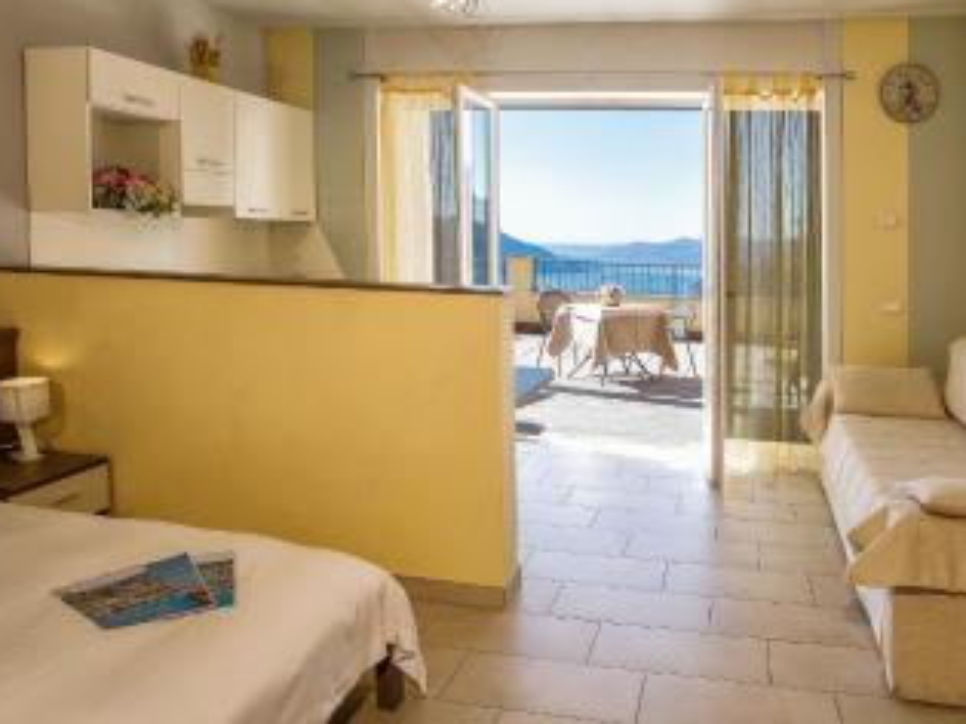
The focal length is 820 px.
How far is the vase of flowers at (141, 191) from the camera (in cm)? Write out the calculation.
Edges: (92, 184), (178, 196)
True size ≈ 37.9 cm
Apparent size = √((178 − 92)² + (196 − 184)²) = 87 px
Distance from the camera = focal length × true size ÷ apparent size = 820 × 37.9 ÷ 87 = 357.2 cm
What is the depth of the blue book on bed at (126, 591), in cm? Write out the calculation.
Edges: (62, 602), (201, 567)
True size ≈ 35.2 cm
Apparent size = √((201 − 62)² + (602 − 567)²) = 143 px
Distance from the camera = focal length × true size ÷ apparent size = 820 × 35.2 ÷ 143 = 201.8 cm
